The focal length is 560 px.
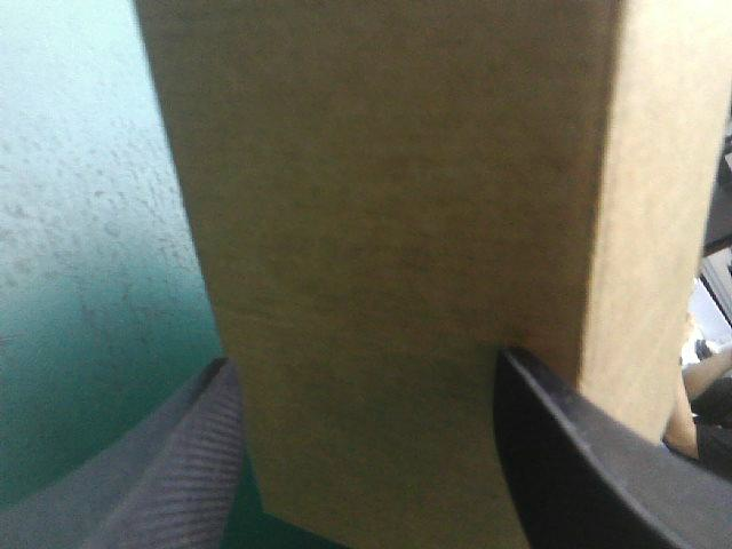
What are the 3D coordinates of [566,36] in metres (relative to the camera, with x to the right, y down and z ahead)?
(0.033, -0.034, 0.092)

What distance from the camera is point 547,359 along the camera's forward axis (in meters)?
0.119

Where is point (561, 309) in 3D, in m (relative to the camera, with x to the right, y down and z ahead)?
(0.039, 0.013, 0.112)

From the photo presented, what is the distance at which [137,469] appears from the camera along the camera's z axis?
0.077 meters

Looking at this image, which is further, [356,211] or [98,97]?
[98,97]

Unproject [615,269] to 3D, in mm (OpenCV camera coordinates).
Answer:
(54, 5, 121)

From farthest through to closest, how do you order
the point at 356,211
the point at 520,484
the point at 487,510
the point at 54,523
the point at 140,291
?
the point at 140,291 → the point at 487,510 → the point at 356,211 → the point at 520,484 → the point at 54,523

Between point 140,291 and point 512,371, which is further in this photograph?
point 140,291

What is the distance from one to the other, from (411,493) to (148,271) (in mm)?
245

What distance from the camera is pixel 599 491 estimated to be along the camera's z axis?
7.2 centimetres

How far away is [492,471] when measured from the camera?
0.455 feet

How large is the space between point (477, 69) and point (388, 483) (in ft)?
0.386

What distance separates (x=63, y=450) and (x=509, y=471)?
241 millimetres

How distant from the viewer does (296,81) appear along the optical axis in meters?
0.117

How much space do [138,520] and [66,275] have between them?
0.278m

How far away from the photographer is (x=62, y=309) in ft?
0.990

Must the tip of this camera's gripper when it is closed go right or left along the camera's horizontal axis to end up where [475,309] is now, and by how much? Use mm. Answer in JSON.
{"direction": "right", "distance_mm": 23}

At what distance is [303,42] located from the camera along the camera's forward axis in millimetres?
113

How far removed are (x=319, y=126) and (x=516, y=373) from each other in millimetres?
63

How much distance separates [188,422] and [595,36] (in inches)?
3.48

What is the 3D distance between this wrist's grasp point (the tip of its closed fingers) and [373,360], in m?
0.023

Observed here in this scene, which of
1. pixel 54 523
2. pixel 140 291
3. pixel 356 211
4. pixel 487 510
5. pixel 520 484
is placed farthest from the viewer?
pixel 140 291

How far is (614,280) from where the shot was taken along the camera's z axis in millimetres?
122

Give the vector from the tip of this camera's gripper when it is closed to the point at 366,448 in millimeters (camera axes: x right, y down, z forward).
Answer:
(0, 26, 40)

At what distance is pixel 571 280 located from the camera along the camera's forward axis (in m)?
0.109

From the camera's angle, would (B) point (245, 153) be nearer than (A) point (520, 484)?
No

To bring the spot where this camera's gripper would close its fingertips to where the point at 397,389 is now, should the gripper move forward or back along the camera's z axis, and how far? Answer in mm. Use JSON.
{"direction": "forward", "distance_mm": 23}
